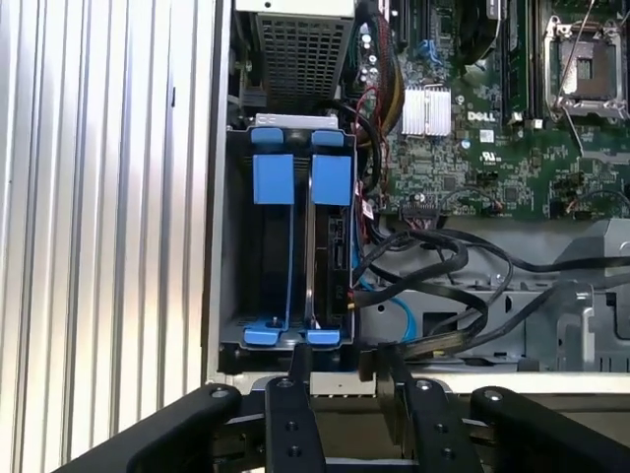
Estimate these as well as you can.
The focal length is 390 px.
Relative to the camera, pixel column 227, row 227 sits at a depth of 8.2 in.
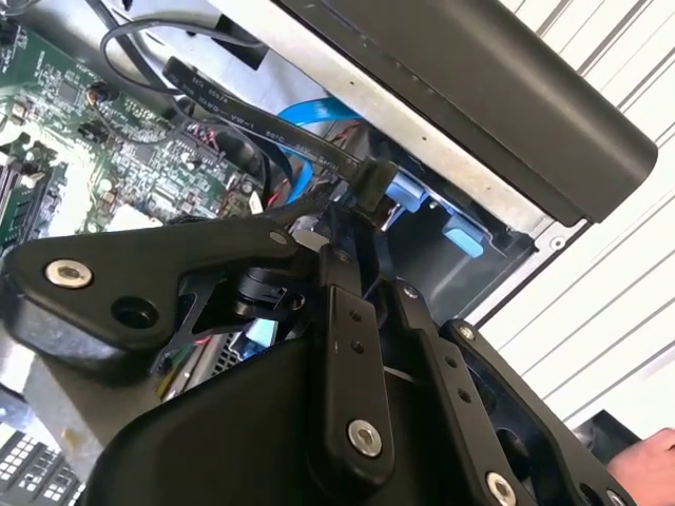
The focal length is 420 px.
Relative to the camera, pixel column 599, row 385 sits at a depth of 15.3 in.
